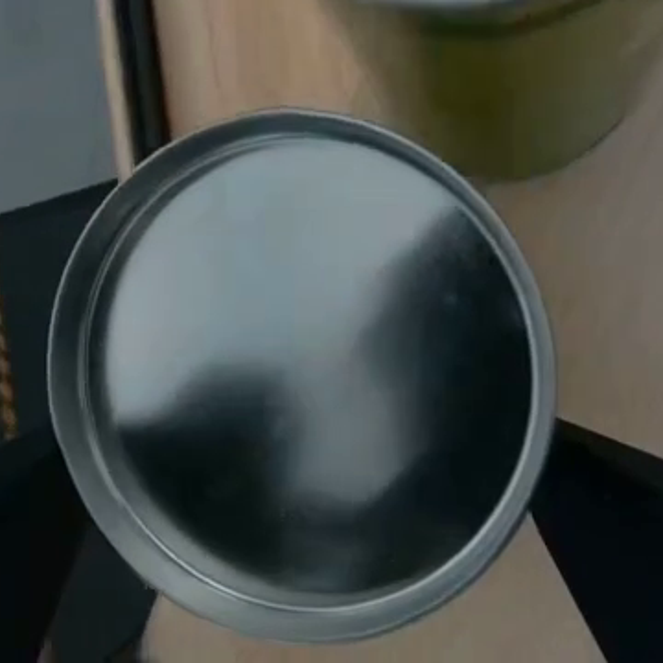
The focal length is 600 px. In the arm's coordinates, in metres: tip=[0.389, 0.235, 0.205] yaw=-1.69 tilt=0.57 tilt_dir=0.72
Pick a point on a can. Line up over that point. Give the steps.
Can: at (361, 514)
Where the gripper would land: (324, 441)
Gap right in the image ≈ 0.015 m
Gap up in the image ≈ -0.006 m
Image right, in the arm's axes = (cos(yaw), sin(yaw)) = (cos(-1.69), sin(-1.69)) = (-0.119, -0.993)
Image up, in the arm's axes = (-sin(yaw), cos(yaw)) = (0.993, -0.119)
Move = gap right * image right + gap up * image up = 0.015 * (-0.119, -0.993) + (-0.006) * (0.993, -0.119) = (-0.008, -0.014) m
Goal = tip + move = (0.389, 0.235) + (-0.008, -0.014) = (0.381, 0.221) m
Distance to move = sqrt((-0.008)^2 + (-0.014)^2) = 0.016 m
Already lined up (within 0.02 m)? 0.016 < 0.02, so yes
